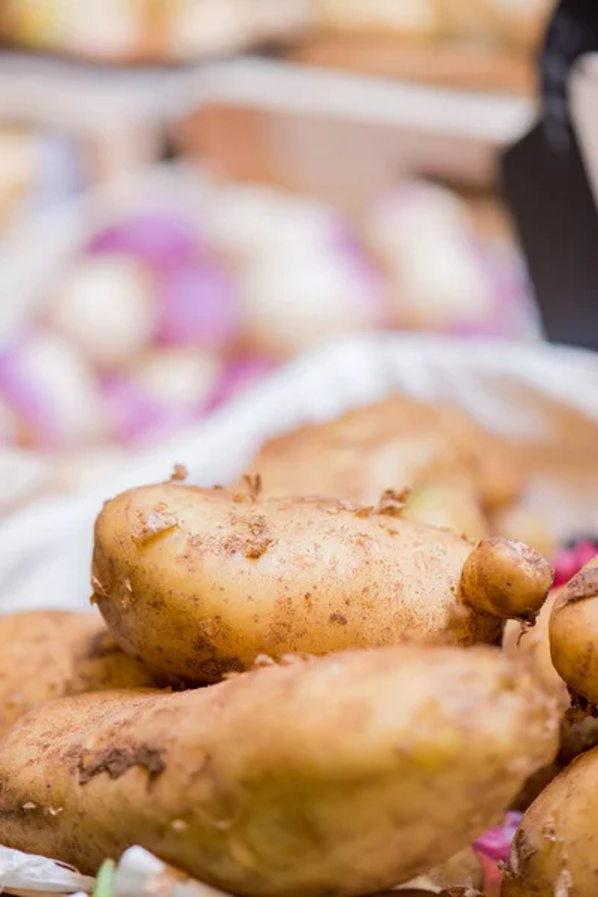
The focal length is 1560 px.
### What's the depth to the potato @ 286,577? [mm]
It's 377 millimetres away.

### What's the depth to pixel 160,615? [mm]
It's 378 millimetres away.

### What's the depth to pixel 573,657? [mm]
It's 353 millimetres away.

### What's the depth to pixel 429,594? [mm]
It's 377 millimetres away.

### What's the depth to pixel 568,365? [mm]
It's 557 millimetres away.

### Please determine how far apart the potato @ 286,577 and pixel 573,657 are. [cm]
It's about 7.1 centimetres.

